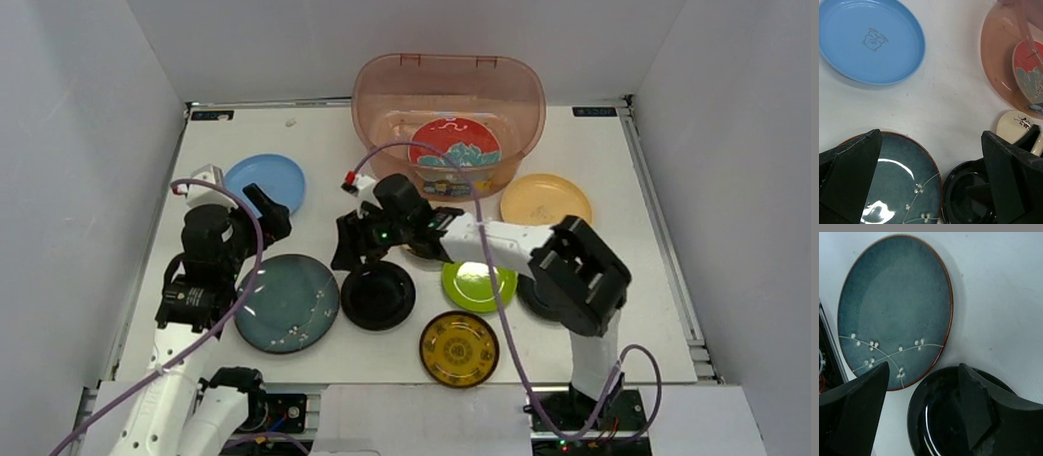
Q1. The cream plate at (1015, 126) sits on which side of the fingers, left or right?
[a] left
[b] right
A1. b

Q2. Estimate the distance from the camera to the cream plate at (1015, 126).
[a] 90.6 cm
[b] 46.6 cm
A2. b

